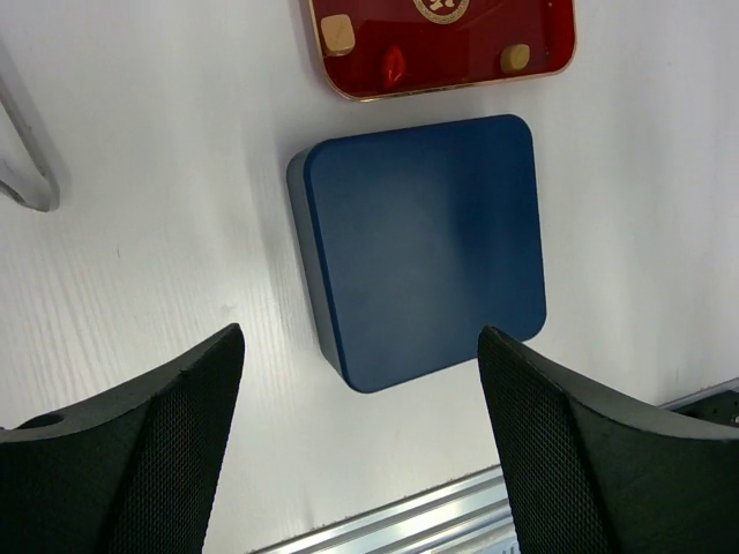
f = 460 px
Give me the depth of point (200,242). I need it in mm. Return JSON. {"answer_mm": 336}
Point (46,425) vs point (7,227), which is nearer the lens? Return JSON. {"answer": "point (46,425)"}
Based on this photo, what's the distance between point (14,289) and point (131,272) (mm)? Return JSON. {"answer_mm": 71}
